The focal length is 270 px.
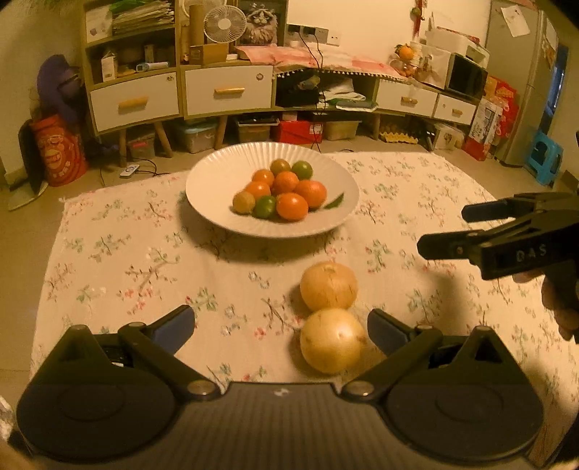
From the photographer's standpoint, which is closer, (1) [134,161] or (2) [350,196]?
(2) [350,196]

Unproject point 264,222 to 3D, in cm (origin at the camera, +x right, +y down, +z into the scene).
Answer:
(-1.8, -2.7, 29.5)

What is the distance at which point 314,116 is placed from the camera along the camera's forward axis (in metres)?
1.161

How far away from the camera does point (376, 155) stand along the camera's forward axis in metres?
0.491

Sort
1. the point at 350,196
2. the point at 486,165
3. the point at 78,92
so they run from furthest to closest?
the point at 486,165 → the point at 78,92 → the point at 350,196

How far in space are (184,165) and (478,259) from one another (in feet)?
3.686

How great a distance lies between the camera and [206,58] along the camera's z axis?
0.823 meters

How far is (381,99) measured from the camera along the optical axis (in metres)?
1.169

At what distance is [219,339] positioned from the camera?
0.697ft

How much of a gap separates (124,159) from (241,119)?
0.561m

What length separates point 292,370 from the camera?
198 mm

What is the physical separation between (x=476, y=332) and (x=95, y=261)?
1.091 feet

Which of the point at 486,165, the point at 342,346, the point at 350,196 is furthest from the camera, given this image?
the point at 486,165

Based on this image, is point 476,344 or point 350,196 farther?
point 350,196

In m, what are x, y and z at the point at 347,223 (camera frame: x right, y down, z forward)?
(0.084, -0.030, 0.331)

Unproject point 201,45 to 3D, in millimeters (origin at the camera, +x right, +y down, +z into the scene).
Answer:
(-334, -847, 853)

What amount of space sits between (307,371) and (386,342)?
0.107m

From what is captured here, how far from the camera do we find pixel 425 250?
17.4 cm

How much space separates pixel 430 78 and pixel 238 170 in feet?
5.261

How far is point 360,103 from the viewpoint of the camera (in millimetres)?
1135

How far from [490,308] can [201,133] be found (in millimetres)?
1183

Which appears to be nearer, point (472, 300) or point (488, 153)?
point (472, 300)

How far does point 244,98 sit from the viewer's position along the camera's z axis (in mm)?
998
